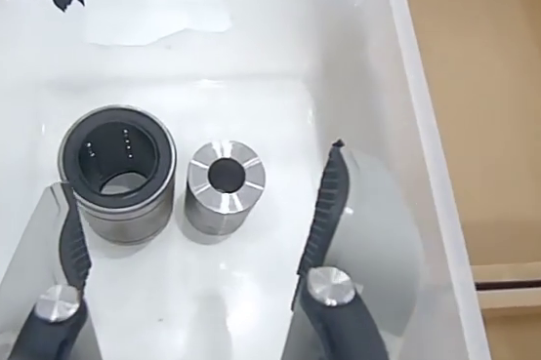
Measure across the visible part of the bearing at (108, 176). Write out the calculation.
Actual size ≈ 4.8 cm
Edge pixels: (61, 176), (174, 176)
Apparent size = 174 − 61 = 113 px
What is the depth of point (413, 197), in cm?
19.4
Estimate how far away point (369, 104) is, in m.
0.23
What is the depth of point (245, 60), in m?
0.28
